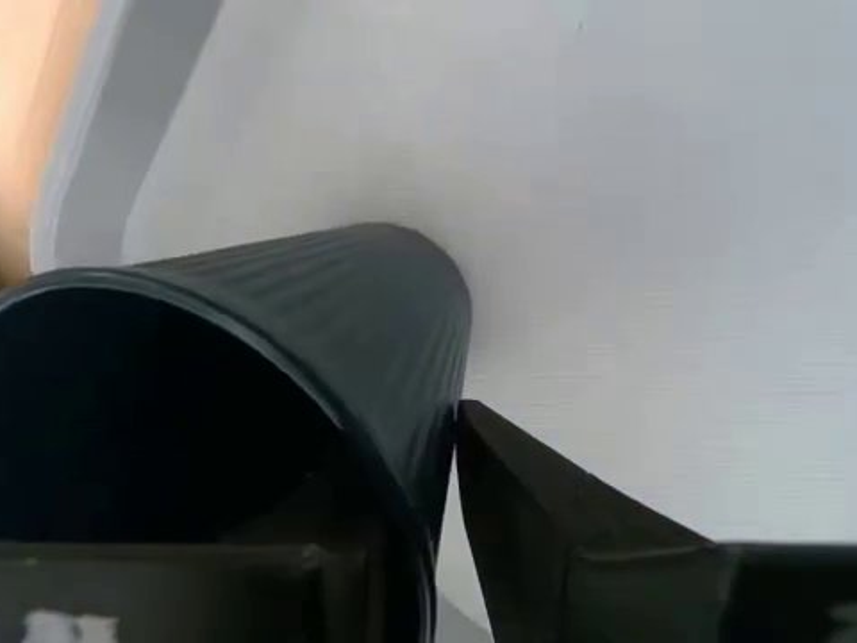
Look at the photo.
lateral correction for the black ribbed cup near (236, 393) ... left
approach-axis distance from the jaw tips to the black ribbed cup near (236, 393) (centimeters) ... 2.9
